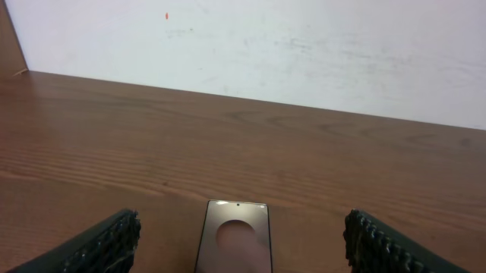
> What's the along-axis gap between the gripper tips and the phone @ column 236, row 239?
Something like 12.6 centimeters.
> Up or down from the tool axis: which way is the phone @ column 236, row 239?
The gripper should go down.
